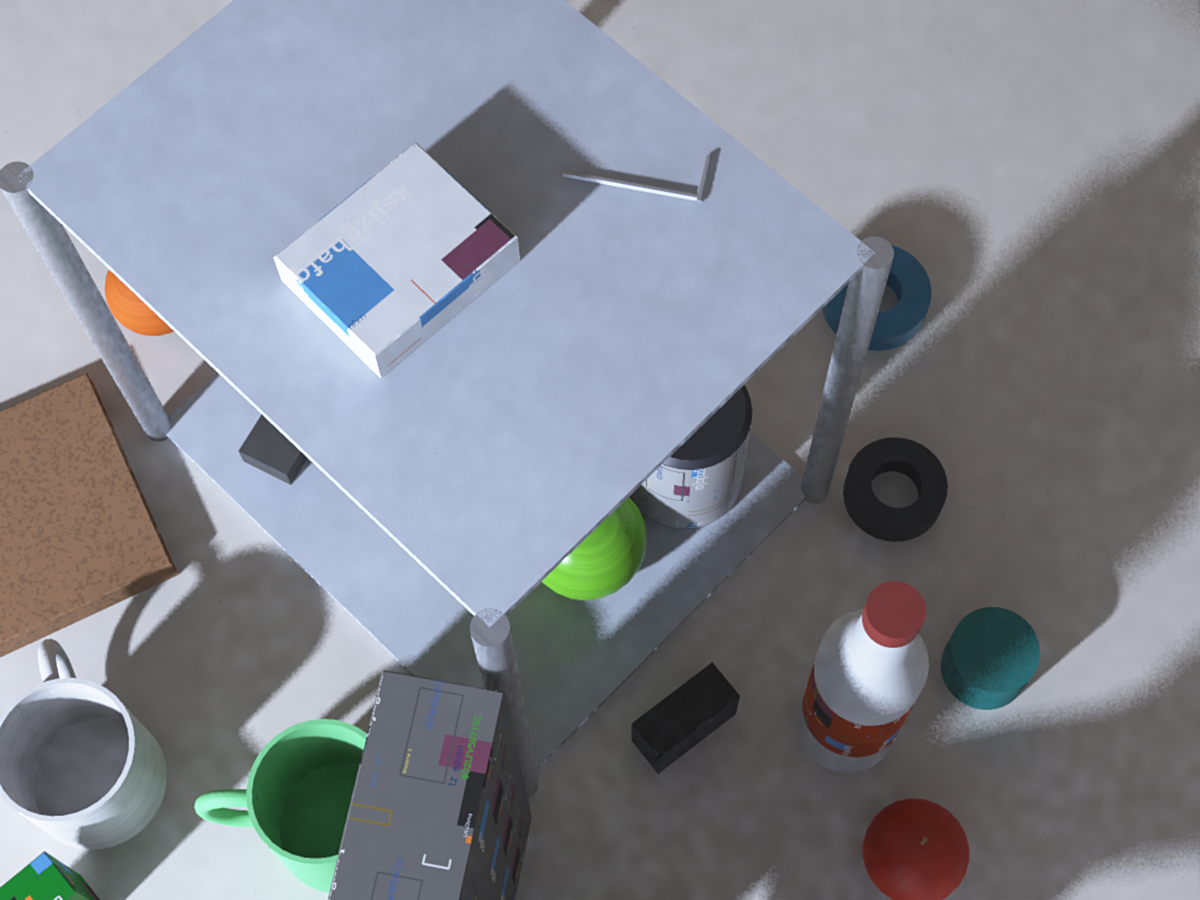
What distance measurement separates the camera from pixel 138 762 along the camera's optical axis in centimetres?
110.0

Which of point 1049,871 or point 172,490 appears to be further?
point 172,490

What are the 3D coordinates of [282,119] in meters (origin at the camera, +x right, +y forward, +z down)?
(-0.159, 0.968, -0.165)

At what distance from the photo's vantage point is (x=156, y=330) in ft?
4.10

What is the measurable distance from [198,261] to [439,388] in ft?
0.45

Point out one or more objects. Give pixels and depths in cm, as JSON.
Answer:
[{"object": "box", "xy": [398, 259], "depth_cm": 90.9}, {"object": "cylinder", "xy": [990, 658], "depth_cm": 114.9}]

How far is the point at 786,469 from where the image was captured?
4.046 feet

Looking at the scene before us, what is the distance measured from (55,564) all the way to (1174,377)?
724 millimetres

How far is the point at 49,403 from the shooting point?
1238mm

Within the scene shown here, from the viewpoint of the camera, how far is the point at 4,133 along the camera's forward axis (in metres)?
1.34

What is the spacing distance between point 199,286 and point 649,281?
0.712ft

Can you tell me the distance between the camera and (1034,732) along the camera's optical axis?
117.3cm

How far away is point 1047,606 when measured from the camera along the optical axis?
120.3cm

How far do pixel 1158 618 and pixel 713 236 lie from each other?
44.2 cm

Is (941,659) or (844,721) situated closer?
(844,721)

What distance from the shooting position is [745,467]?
48.58 inches

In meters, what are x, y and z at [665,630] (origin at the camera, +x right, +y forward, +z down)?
(0.040, 1.194, 0.111)

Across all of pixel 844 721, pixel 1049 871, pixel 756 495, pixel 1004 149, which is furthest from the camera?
pixel 1004 149
